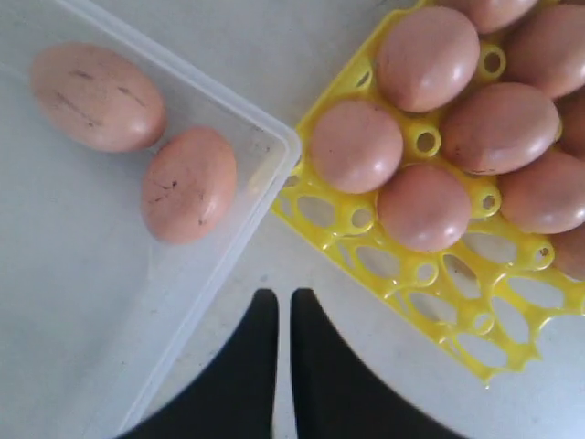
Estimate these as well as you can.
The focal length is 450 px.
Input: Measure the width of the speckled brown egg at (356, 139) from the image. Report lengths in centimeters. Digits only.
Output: 4.2
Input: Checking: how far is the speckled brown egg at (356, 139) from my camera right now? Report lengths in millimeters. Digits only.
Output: 196
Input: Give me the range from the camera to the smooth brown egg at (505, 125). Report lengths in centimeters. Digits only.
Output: 20.5
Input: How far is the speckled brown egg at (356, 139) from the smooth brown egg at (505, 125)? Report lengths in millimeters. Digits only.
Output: 69
